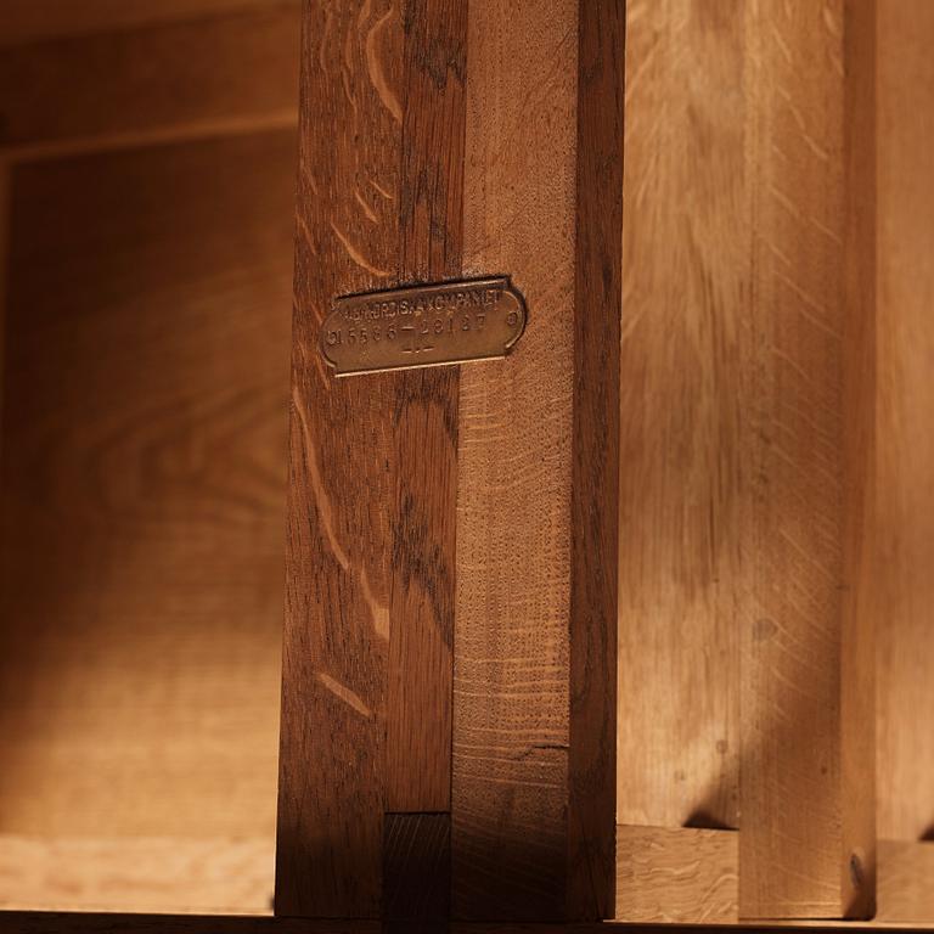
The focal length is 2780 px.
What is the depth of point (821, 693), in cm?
74.4
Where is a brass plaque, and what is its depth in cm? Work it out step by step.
Position in the image: (423, 325)
Endpoints: (321, 342), (523, 310)
Span in the image = √((523 − 321)² + (342 − 310)²) = 205 px
True span ≈ 4.4 cm
Depth = focal length × true span ÷ span in the image = 2780 × 4.4 ÷ 205 = 59.7 cm
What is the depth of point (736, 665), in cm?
75.1
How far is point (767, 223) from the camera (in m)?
0.771
